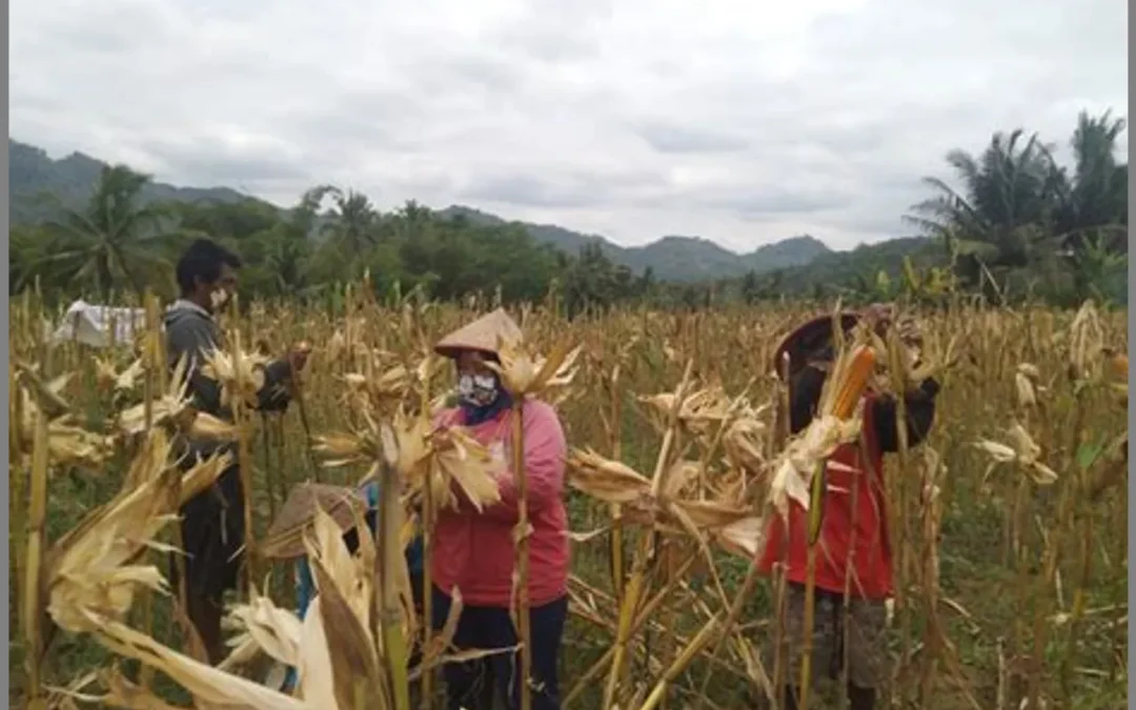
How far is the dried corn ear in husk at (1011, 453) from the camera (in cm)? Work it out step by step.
Edge pixels: (974, 444), (1058, 478)
True span ≈ 16.0 cm
Apparent span = √((1058 - 974)² + (478 - 444)²) = 91 px
Focal length ≈ 1070 px
Depth = focal length × true span / apparent span = 1070 × 16.0 / 91 = 188.1 cm
